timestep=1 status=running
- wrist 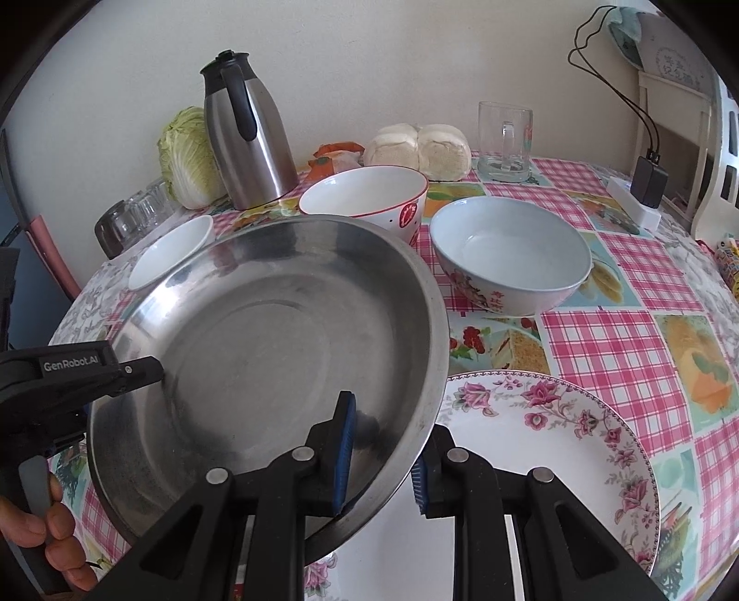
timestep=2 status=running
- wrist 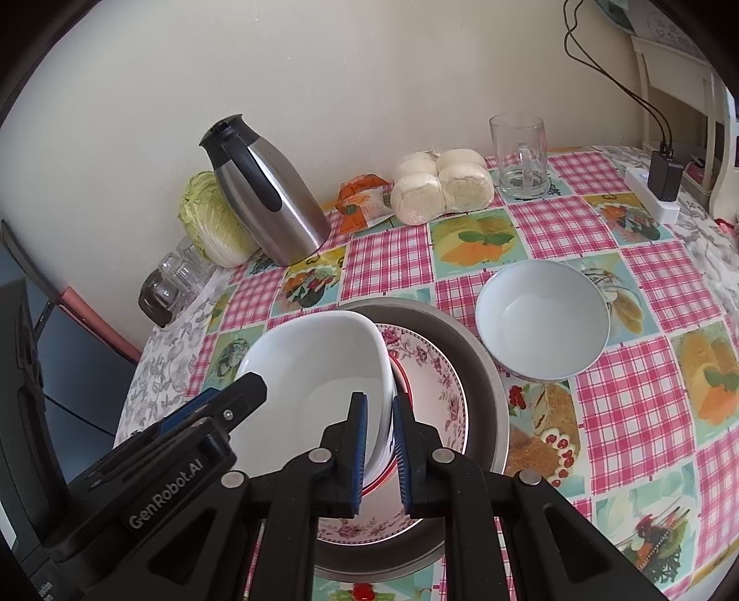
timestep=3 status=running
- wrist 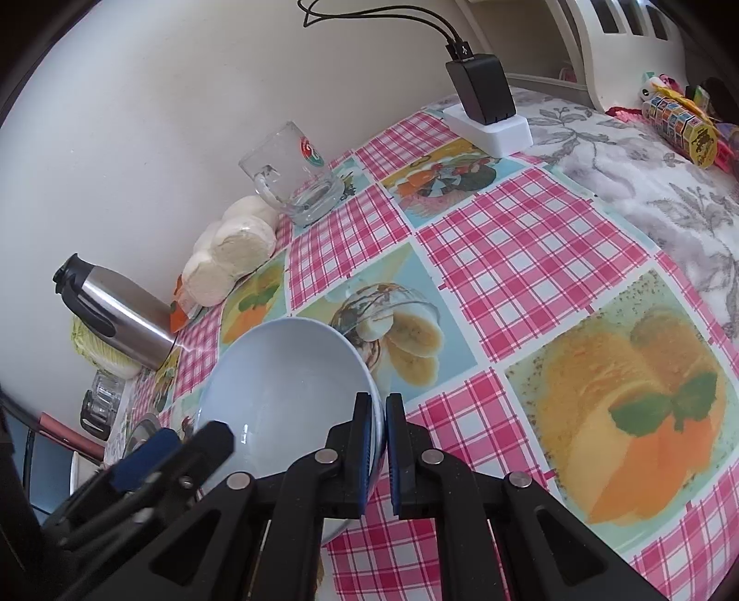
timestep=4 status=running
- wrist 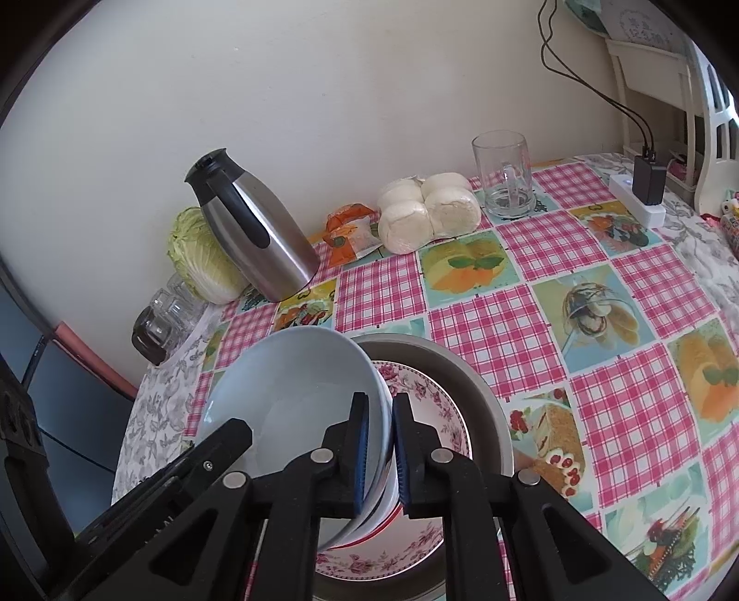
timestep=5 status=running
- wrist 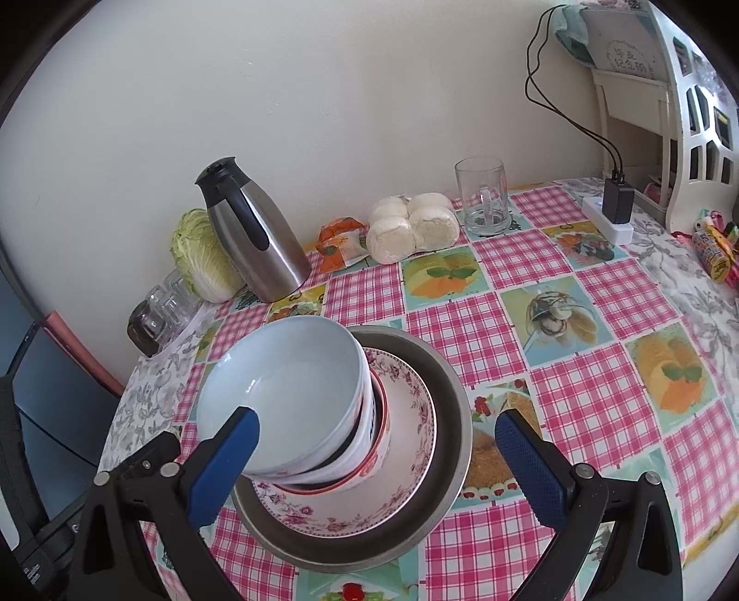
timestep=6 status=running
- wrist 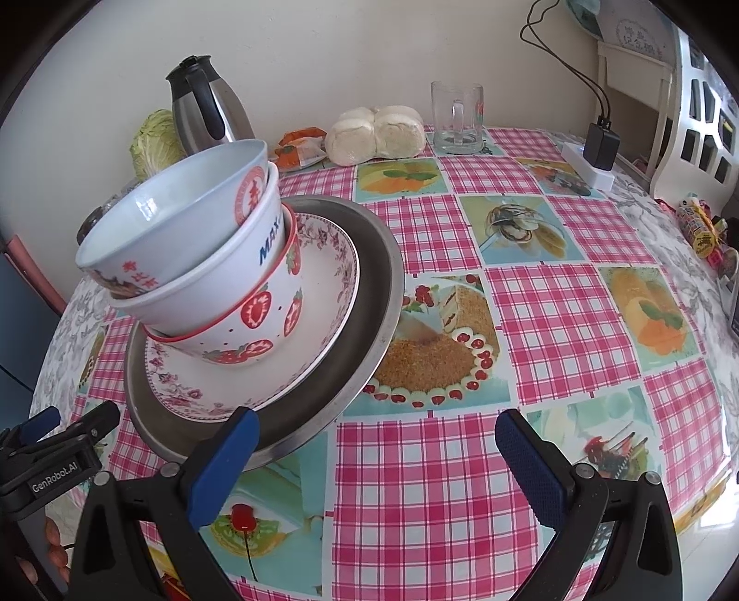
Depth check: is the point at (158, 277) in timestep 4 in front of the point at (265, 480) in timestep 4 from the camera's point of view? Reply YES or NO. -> NO
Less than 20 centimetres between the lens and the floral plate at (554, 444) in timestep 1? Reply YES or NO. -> YES
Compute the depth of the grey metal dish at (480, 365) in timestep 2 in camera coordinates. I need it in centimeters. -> 18.3
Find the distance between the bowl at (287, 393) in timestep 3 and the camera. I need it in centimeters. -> 15.0
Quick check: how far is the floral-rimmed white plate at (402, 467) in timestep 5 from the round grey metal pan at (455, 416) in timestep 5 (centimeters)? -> 6.1
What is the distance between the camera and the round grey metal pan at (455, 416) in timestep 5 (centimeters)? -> 19.6
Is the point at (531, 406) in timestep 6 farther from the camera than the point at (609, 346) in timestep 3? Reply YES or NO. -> YES
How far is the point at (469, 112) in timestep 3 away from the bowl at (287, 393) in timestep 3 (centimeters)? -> 28.6
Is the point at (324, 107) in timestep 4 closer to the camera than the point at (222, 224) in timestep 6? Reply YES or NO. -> NO
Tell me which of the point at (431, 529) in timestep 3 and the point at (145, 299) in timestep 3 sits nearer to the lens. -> point at (431, 529) in timestep 3
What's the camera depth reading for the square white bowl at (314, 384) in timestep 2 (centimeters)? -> 18.8
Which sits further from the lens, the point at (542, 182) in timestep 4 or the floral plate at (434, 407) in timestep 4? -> point at (542, 182) in timestep 4
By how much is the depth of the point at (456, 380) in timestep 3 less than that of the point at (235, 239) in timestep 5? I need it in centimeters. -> 27.9
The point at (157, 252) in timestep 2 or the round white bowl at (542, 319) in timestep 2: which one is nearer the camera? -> round white bowl at (542, 319) in timestep 2
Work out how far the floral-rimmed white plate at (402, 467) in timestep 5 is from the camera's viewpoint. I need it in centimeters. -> 20.7
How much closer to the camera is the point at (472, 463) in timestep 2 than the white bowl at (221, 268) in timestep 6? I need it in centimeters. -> 2.6
